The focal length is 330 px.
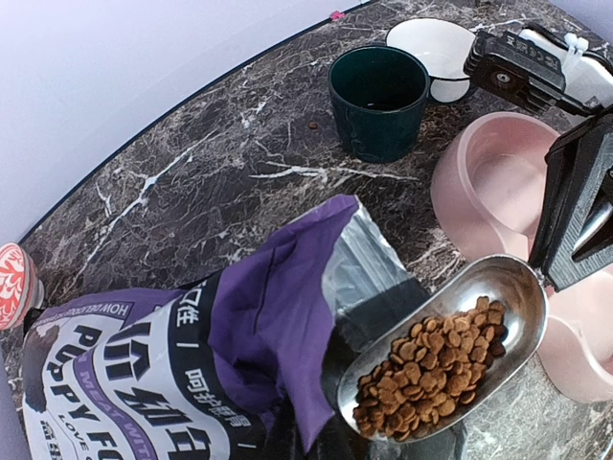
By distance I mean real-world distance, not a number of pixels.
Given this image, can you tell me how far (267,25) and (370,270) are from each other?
1.368 ft

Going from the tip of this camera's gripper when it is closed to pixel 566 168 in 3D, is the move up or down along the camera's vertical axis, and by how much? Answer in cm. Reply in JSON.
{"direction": "up", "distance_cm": 8.8}

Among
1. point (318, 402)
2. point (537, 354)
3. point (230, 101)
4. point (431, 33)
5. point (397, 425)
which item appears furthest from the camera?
point (230, 101)

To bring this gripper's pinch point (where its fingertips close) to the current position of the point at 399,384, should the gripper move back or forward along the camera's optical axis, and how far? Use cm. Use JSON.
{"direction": "forward", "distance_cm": 3.7}

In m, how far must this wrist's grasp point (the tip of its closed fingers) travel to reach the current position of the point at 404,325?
0.063

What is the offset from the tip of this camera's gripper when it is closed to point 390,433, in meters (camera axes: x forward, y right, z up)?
(0.033, 0.039, -0.037)

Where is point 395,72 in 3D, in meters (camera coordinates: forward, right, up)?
(0.281, 0.092, 0.152)

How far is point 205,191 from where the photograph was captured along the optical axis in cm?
34.5

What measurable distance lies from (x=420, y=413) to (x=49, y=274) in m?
0.453

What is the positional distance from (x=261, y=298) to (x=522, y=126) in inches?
11.55

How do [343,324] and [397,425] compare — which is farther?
[343,324]

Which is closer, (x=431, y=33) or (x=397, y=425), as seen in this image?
(x=397, y=425)

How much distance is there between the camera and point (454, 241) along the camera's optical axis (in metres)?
0.270

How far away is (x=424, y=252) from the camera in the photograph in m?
0.277

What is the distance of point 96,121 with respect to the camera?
14.57 inches

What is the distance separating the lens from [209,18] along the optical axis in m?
0.356

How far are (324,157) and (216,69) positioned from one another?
9.20 inches

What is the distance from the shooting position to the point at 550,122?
0.298 meters

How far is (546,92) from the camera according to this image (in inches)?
4.81

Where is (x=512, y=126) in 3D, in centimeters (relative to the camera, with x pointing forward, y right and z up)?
(26.0, 20.6, 10.2)

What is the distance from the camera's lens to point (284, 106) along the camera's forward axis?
0.369 metres

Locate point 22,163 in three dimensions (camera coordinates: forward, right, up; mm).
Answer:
(334, -380, 93)

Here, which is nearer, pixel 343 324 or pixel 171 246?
pixel 343 324

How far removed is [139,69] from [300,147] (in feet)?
0.785

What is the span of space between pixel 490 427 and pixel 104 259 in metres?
0.431

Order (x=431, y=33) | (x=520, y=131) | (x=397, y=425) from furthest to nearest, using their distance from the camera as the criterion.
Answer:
(x=431, y=33) → (x=520, y=131) → (x=397, y=425)

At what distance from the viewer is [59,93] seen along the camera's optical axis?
1.008 feet
